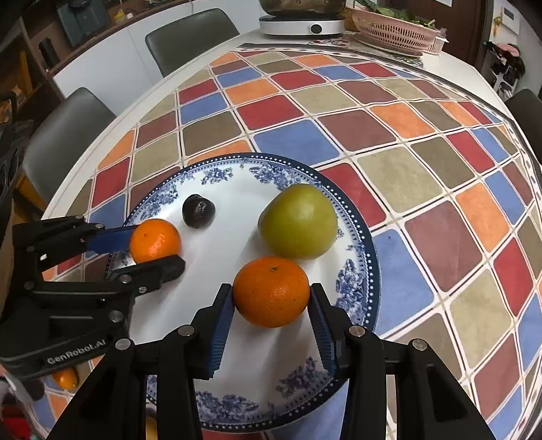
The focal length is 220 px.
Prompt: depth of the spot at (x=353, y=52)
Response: 35.8 centimetres

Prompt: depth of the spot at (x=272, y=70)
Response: 32.4 centimetres

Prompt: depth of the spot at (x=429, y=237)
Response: 14.5 centimetres

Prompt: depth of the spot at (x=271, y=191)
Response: 17.7 centimetres

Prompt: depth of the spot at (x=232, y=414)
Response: 9.4 centimetres

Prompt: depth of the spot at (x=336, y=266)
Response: 13.8 centimetres

